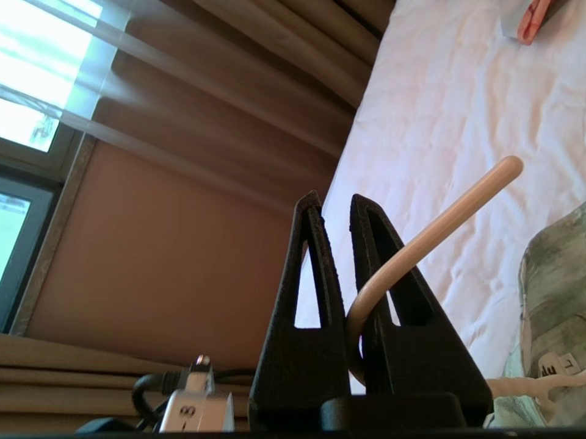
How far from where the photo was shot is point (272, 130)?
1542 millimetres

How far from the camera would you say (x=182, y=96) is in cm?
137.7

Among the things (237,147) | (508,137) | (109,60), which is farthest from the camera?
(237,147)

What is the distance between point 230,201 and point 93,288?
0.561 metres

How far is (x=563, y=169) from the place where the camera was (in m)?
0.499

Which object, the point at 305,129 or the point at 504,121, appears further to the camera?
the point at 305,129

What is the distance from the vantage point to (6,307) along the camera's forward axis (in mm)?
1306

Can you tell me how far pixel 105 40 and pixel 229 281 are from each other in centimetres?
92.7

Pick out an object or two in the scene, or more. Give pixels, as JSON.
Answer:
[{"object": "window", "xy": [10, 60]}]

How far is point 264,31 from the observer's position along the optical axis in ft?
4.491

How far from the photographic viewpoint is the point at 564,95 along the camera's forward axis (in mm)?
530

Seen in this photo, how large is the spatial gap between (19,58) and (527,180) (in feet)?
4.495

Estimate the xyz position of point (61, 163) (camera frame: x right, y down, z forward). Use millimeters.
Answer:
(-769, -188, 1325)

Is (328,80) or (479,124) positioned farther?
(328,80)

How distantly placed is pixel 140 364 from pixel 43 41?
112.2cm

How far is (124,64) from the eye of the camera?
1283 millimetres

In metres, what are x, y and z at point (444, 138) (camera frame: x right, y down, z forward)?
(0.270, -0.144, 0.685)

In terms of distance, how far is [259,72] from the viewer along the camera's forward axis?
148.6 cm
